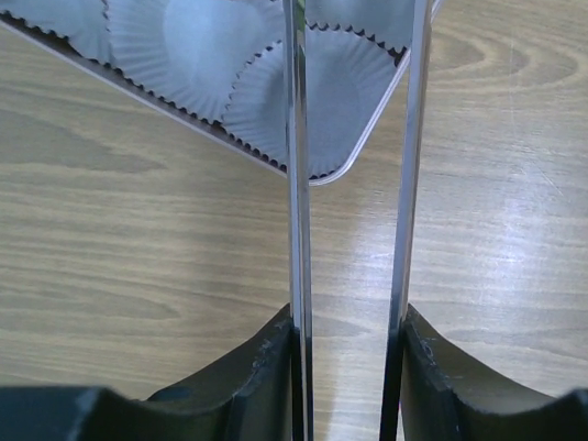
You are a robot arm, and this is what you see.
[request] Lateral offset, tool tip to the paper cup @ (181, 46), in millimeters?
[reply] Maybe 77 millimeters to the left.
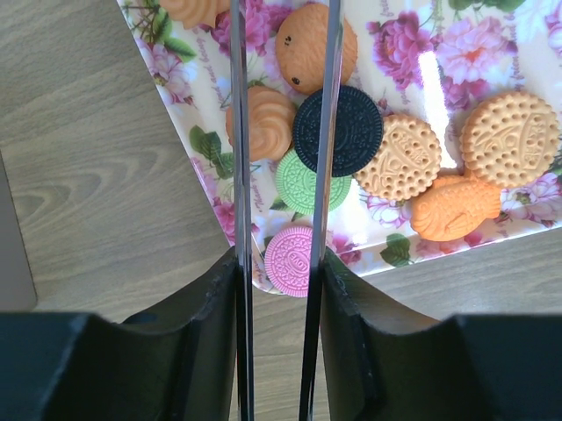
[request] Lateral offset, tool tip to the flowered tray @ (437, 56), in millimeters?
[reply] Maybe 81 millimeters to the right.
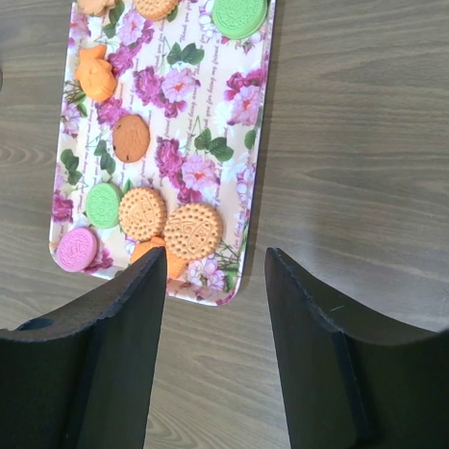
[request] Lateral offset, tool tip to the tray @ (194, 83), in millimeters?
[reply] Maybe 16 millimeters to the left.
